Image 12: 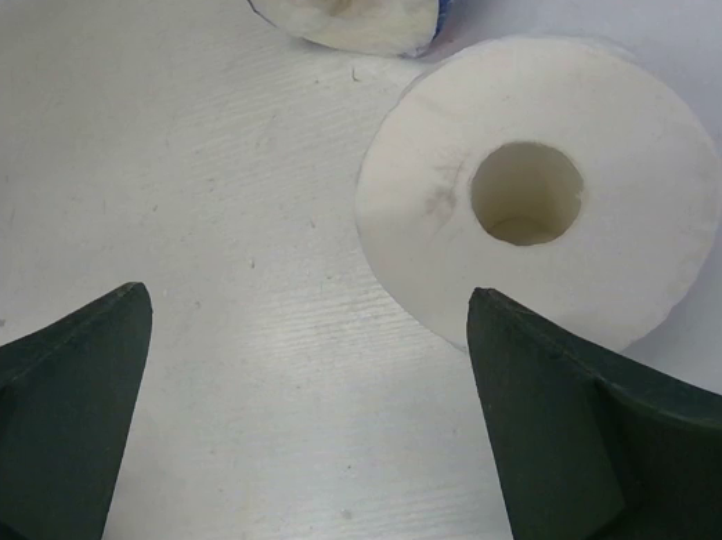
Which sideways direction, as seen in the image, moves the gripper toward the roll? right
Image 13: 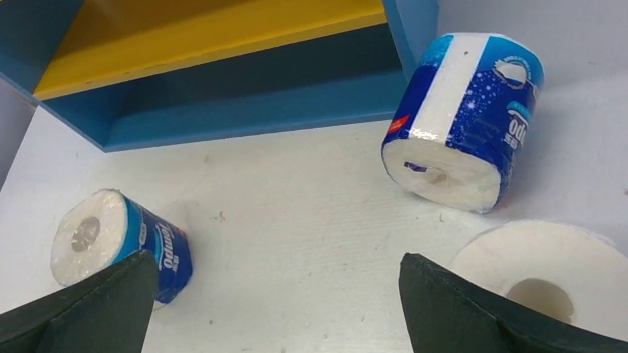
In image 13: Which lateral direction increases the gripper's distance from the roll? left
